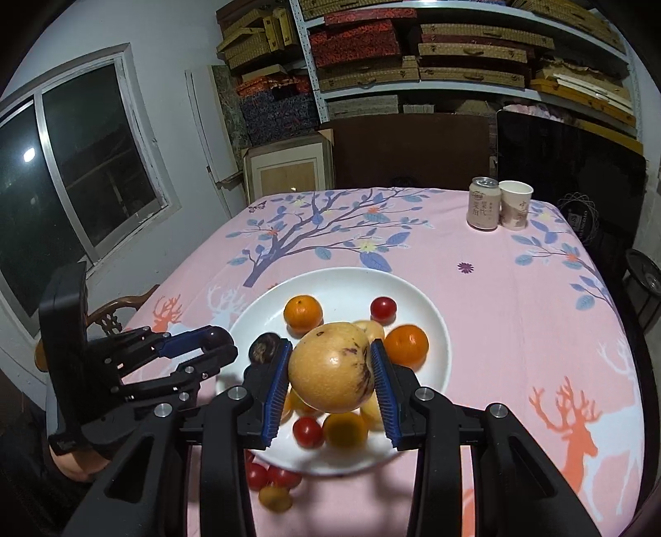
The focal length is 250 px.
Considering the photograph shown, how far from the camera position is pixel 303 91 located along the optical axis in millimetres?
1246

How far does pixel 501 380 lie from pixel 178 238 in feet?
5.117

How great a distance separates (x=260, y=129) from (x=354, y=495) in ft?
6.048

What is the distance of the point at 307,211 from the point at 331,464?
1.797 feet

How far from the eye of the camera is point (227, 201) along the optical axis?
154.2 cm

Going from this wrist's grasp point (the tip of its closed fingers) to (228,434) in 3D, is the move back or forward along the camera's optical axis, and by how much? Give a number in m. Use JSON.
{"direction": "back", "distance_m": 0.069}

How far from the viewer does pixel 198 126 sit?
118.0 cm

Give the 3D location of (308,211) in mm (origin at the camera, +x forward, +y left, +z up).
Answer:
(607, 58, 173)

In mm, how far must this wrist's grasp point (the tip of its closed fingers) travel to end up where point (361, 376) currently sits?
26

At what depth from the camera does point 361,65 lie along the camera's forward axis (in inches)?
36.01

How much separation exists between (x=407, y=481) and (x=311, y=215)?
551 mm

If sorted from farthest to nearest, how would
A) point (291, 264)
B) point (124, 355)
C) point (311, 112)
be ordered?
point (311, 112) > point (291, 264) > point (124, 355)

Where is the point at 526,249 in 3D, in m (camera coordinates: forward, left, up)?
(0.349, -0.340, 0.057)

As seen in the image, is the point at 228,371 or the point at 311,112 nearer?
the point at 228,371

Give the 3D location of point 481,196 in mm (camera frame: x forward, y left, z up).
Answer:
(380, -266, 152)

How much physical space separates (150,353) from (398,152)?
131.4 cm

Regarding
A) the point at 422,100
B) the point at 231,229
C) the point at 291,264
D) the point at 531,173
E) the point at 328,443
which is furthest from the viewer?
the point at 422,100

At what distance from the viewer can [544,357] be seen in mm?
208

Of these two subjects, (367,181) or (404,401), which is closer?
(404,401)

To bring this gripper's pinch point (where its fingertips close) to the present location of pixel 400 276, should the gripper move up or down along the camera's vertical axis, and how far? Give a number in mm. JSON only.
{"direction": "up", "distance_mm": 45}

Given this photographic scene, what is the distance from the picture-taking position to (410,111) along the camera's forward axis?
1042 mm

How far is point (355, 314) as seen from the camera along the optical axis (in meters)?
0.320

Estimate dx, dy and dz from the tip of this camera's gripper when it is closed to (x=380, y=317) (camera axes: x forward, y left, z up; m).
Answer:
(0.159, -0.054, -0.005)

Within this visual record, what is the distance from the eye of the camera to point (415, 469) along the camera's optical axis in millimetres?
172

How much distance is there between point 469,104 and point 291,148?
40.27 inches

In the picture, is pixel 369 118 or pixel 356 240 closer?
pixel 356 240

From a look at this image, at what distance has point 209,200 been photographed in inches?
55.68
